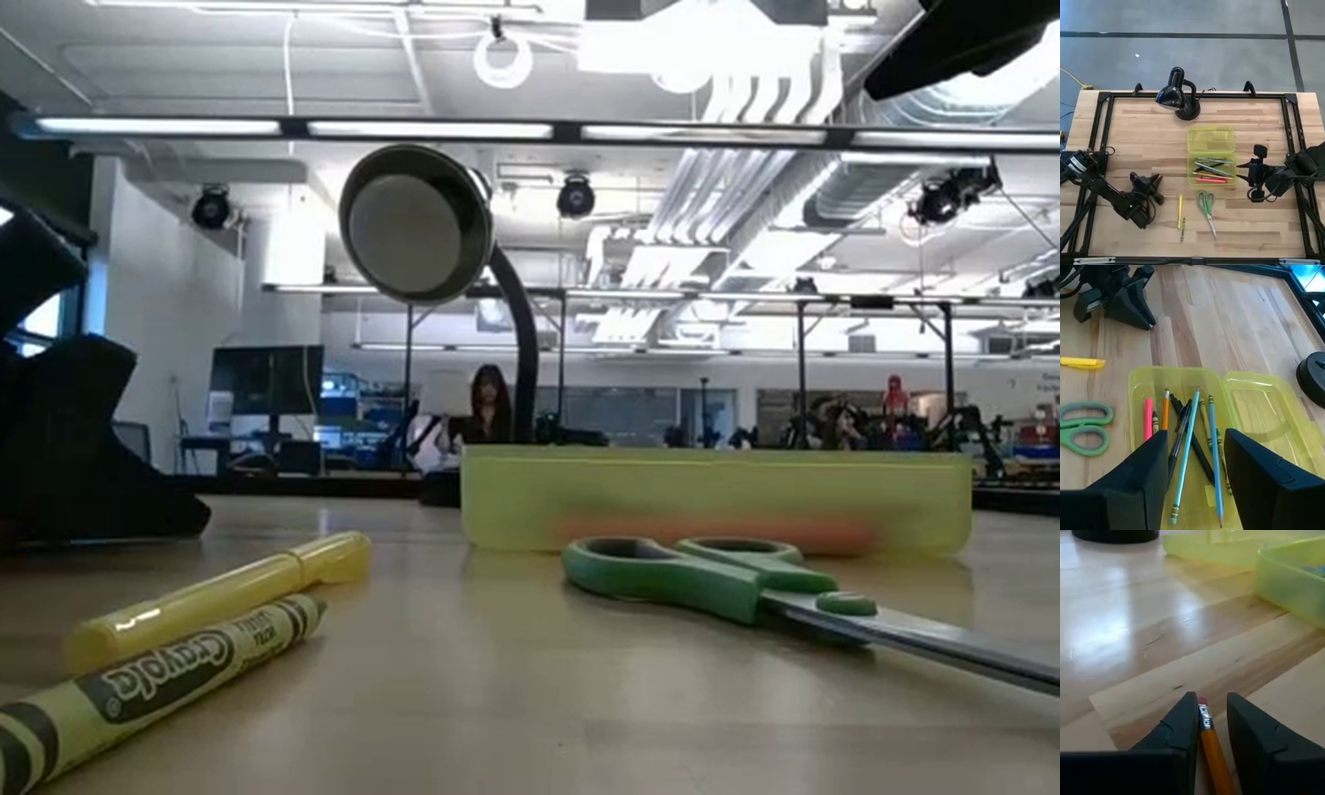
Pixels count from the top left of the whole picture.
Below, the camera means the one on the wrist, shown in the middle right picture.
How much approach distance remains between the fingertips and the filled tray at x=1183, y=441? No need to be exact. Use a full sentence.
To be level with the filled tray at x=1183, y=441, the gripper must still advance 19 centimetres.
